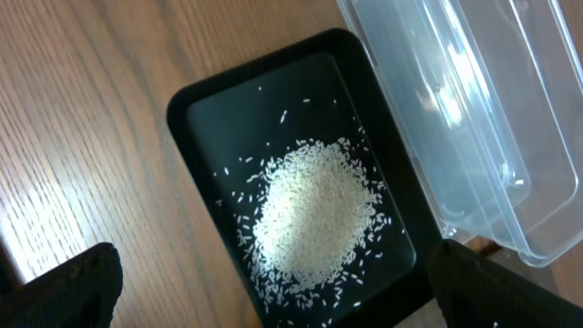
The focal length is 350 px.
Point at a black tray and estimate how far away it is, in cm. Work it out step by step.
Pixel: (224, 114)
Edge pixels: (221, 234), (408, 157)
Span in pixels = sqrt((408 - 221)^2 + (234 - 157)^2) = 202 px
Physical span: about 19.0 cm
Depth = focal length * physical span / span in pixels = 350 * 19.0 / 202 = 32.9 cm
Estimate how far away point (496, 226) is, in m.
0.30
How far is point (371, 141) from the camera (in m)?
0.35
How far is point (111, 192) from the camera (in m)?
0.28
